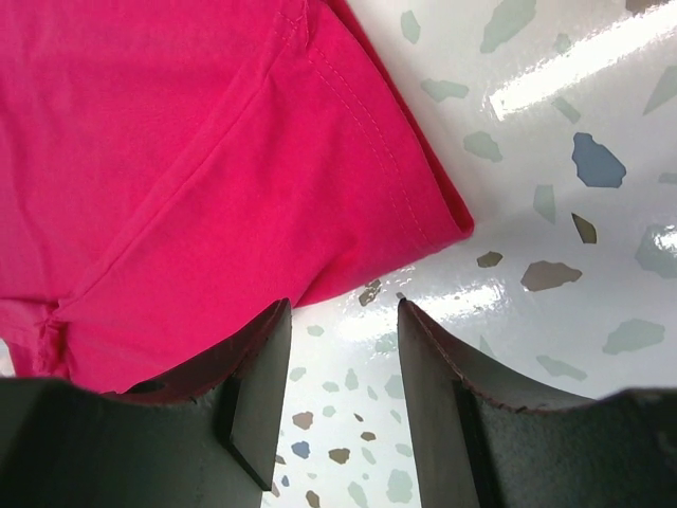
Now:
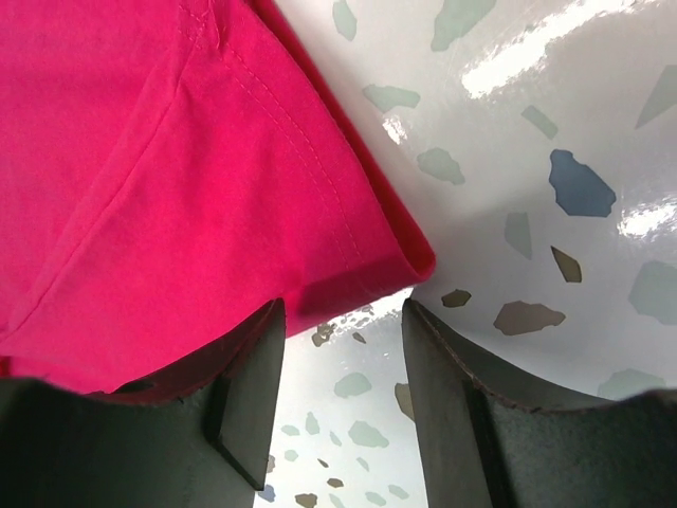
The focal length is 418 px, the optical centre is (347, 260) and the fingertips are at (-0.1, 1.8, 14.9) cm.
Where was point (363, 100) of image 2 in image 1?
[420, 91]
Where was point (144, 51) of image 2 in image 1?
[236, 49]
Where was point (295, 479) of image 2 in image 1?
[331, 435]
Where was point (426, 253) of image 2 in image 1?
[467, 219]
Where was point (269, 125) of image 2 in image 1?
[341, 110]
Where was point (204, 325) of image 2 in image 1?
[265, 285]
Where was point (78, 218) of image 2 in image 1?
[158, 191]
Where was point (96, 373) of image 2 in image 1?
[155, 335]
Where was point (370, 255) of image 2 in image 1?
[422, 217]
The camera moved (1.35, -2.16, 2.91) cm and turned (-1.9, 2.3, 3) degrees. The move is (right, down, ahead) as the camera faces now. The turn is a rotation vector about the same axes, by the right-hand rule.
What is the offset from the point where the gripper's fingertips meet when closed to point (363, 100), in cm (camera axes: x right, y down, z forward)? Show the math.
Match in image 1: (420, 91)
Lens distortion: small
With the camera's turn undone = (420, 91) rotated by (1.9, -2.3, -3) degrees = (394, 72)
Shift in x = 394 - 363 = 31 px
Pixels from centre = 394 - 347 = 47 px
Depth = (focal length · move right - pixels from centre · move ahead) / shift = (418 · 1.35 - 47 · 2.91) / 31 = (564.3 - 136.77) / 31 = 427.53 / 31 = 13.8 cm
Right of the camera = (x - centre x) · depth / focal length = (363 - 347) · 13.8 / 418 = 0.5 cm
Down from the camera = (y - centre y) · depth / focal length = (100 - 260) · 13.8 / 418 = -5.3 cm
From the fingertips = (right, down, depth) - fingertips = (0.5, -5.3, 13.8) - (-0.1, 1.8, 14.9) = (0.6, -7.1, -1.1) cm
Between the fingers? no
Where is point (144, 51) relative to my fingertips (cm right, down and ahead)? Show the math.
Match in image 1: (236, 49)
Lens distortion: small
With the camera's turn undone = (236, 49) rotated by (1.9, -2.3, -3) degrees = (204, 35)
Shift in x = 204 - 144 = 60 px
Pixels from centre = 204 - 347 = -143 px
Depth = (focal length · move right - pixels from centre · move ahead) / shift = (418 · 1.35 - (-143) · 2.91) / 60 = (564.3 - (-416.13)) / 60 = 980.43 / 60 = 16.3 cm
Right of the camera ≈ -8.0 cm
Down from the camera ≈ -8.3 cm
From the fingertips = (right, down, depth) - fingertips = (-8.0, -8.3, 16.3) - (-0.1, 1.8, 14.9) = (-7.9, -10.1, 1.4) cm
Between the fingers? no
